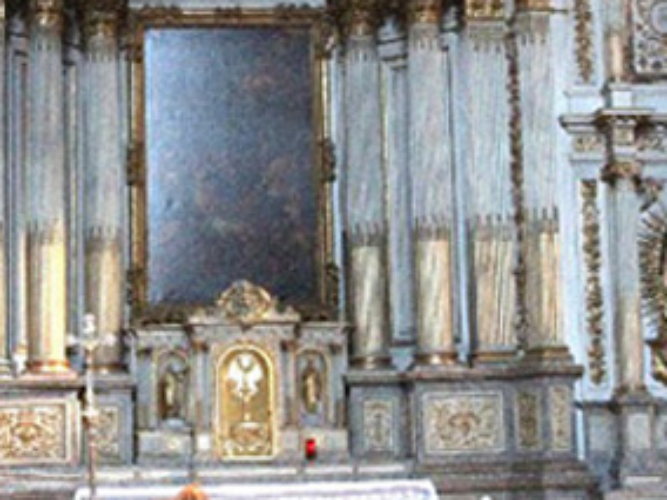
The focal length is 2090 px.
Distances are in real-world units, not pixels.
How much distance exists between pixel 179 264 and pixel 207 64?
1.72 m

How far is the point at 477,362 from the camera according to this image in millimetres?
17090

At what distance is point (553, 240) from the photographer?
56.1 ft

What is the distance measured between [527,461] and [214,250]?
311 cm

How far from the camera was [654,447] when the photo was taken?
1693cm

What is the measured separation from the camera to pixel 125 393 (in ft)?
55.7

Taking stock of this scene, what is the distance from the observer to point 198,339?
16.9 m

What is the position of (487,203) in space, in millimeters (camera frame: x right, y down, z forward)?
(1256, -386, 17199)

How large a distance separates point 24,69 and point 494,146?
3.93 metres

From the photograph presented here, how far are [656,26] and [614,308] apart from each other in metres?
2.41

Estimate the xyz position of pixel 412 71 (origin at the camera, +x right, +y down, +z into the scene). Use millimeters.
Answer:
(655, -1486, 17424)

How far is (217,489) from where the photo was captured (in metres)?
15.6

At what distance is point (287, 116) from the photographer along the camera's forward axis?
58.2 ft

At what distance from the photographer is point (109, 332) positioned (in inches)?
674

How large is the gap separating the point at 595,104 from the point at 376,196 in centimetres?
196

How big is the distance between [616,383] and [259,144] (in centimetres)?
355

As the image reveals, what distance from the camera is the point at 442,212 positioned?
17263 millimetres

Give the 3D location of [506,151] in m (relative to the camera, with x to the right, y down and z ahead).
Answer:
(1.42, -0.81, 17.31)
